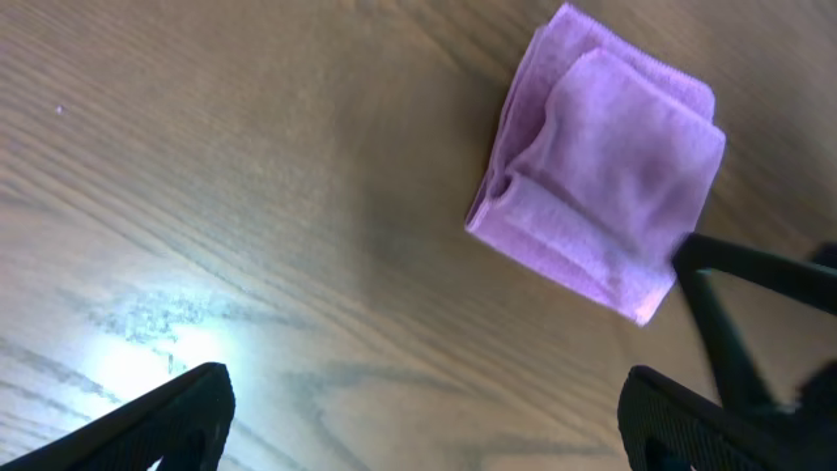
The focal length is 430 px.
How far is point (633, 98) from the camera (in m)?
0.27
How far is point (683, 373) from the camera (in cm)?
30.2
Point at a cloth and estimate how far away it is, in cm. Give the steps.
Position in the image: (608, 151)
Edges: (544, 276), (654, 58)
Span in pixels = √((654 − 544)² + (276 − 58)²) = 244 px
True span ≈ 16.1 cm
Distance from the camera = focal length × true span ÷ span in pixels = 430 × 16.1 ÷ 244 = 28.4 cm
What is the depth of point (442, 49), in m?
0.27
